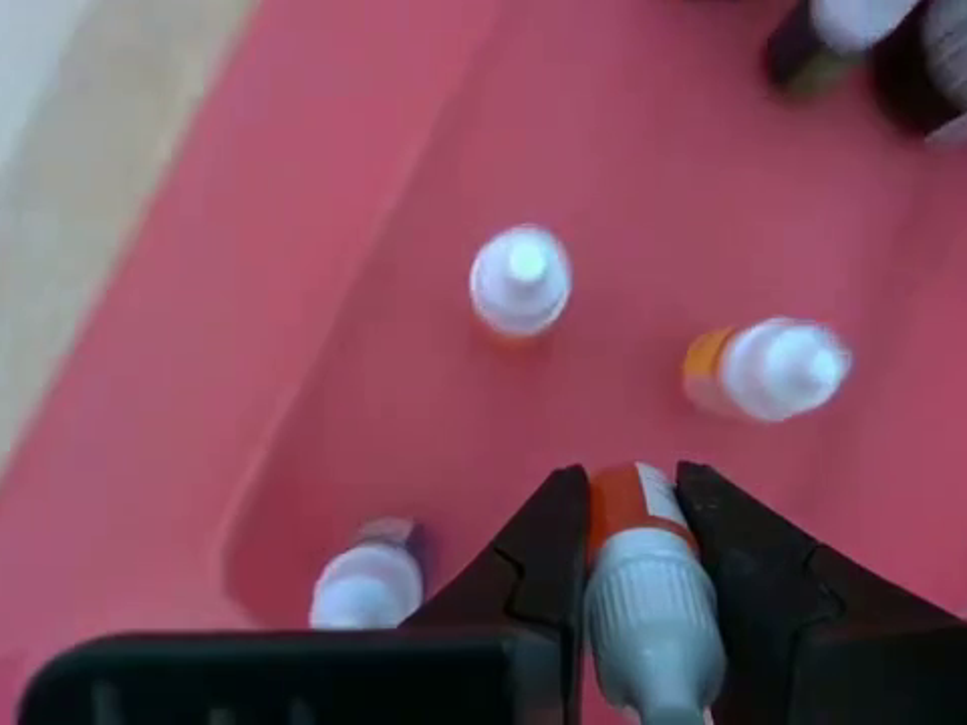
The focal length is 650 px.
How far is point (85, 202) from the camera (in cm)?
14.3
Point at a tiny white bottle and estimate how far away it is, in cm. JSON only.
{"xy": [520, 278], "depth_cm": 11.4}
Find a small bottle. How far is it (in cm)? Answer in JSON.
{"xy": [766, 371], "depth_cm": 11.8}
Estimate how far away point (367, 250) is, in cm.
15.1
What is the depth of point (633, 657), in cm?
6.7
